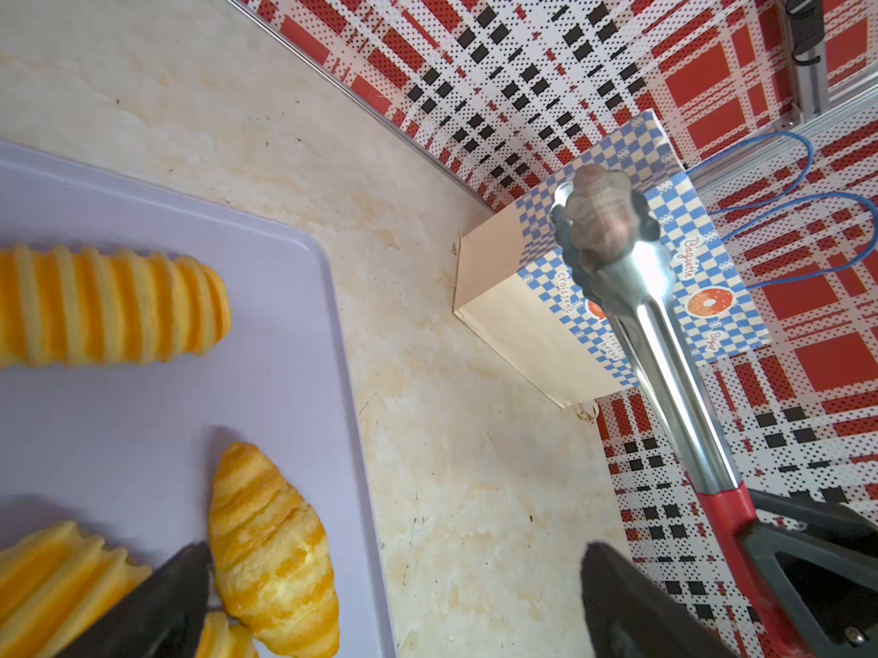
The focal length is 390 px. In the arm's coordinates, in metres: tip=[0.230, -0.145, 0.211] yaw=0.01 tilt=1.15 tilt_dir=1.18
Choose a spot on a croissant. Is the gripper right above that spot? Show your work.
Croissant: pixel (269, 545)
Going straight down, the gripper lands at: (156, 584)
Gap right in the picture ~ 0.044 m
Gap up in the picture ~ 0.019 m
Picture right, in the arm's axes = (cos(yaw), sin(yaw)) = (cos(0.01), sin(0.01)) = (1.000, 0.010)
Picture up, in the arm's axes = (-sin(yaw), cos(yaw)) = (-0.010, 1.000)
Move = gap right * picture right + gap up * picture up = 0.044 * (1.000, 0.010) + 0.019 * (-0.010, 1.000) = (0.044, 0.019) m
Target = tip + move = (0.230, -0.145) + (0.044, 0.019) = (0.274, -0.126) m
Length of the move = sqrt(0.044**2 + 0.019**2) = 0.048 m
Lined up (within 0.02 m)? 0.048 >= 0.02, so no
